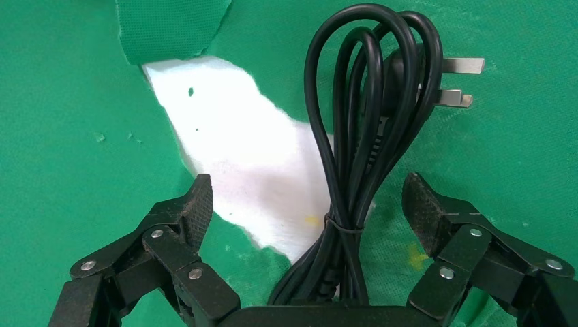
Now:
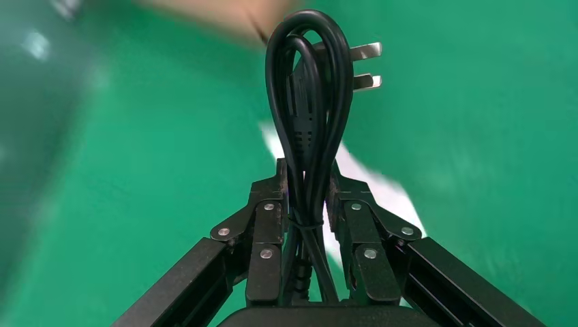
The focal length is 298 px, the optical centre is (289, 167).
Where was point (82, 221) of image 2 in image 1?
out of view
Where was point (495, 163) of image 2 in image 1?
hidden
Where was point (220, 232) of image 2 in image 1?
on the gripper
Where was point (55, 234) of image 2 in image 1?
out of view
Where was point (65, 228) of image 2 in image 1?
out of view
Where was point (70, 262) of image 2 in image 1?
out of view
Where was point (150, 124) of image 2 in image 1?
out of view
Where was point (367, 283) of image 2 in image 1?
on the gripper
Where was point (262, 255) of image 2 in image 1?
on the gripper
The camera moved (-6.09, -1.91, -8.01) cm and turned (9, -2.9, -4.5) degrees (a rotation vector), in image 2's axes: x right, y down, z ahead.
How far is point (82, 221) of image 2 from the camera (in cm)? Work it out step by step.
Same point in image 1: out of view, so can't triangulate
Depth by eye ≈ 30.6 cm
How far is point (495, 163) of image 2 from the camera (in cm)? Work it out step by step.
Same point in image 1: hidden, so can't triangulate
Depth by eye ≈ 22.8 cm
